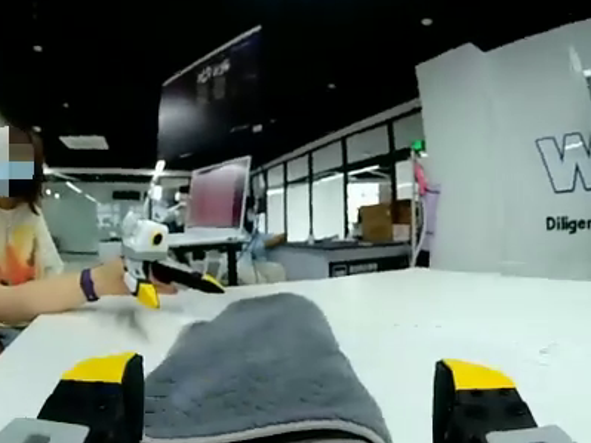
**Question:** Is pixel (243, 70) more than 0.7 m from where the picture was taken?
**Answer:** yes

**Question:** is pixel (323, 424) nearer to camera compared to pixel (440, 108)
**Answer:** yes

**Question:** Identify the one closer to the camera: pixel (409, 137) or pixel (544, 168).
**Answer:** pixel (544, 168)

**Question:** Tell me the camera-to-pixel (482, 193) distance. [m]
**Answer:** 2.27 m

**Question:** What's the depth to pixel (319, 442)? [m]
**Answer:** 0.13 m

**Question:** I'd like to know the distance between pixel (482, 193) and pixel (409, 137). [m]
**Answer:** 1.60 m

